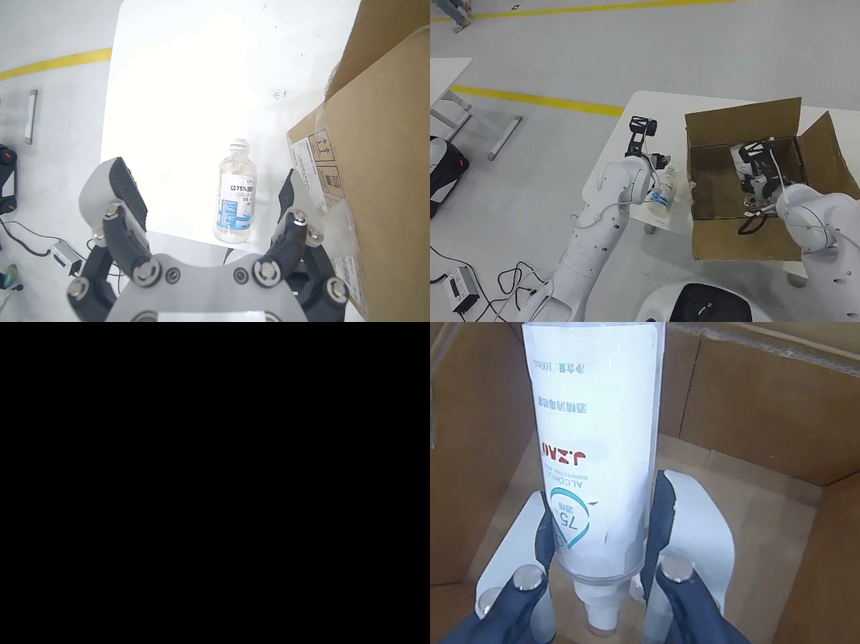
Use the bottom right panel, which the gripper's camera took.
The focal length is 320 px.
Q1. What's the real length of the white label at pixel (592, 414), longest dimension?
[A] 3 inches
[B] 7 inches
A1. A

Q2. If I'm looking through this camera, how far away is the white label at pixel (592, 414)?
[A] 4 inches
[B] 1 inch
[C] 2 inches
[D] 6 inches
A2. A

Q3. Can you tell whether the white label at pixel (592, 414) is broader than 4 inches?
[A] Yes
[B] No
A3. B

